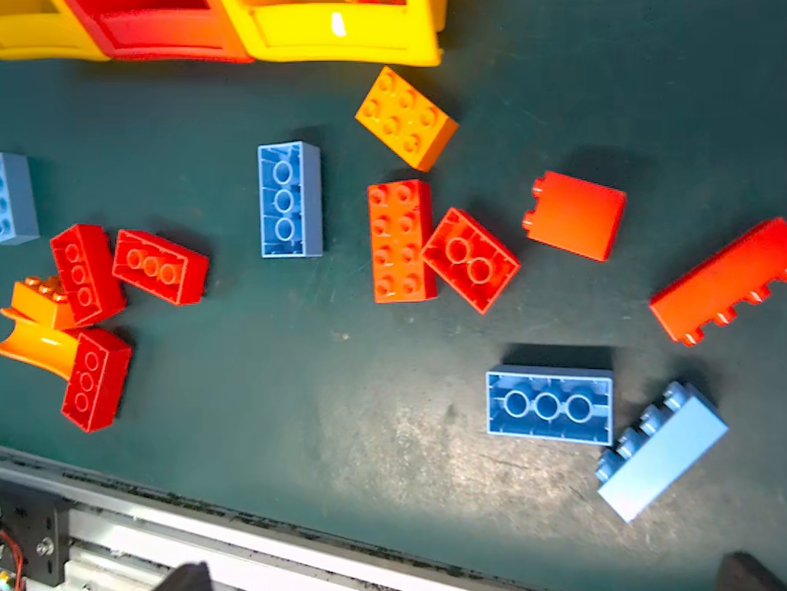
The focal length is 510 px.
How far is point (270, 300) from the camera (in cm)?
34.5
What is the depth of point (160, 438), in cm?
38.6
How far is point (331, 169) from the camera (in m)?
0.32
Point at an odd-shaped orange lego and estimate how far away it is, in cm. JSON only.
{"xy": [398, 113], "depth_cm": 28.6}
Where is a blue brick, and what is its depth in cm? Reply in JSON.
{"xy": [657, 450], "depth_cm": 23.6}
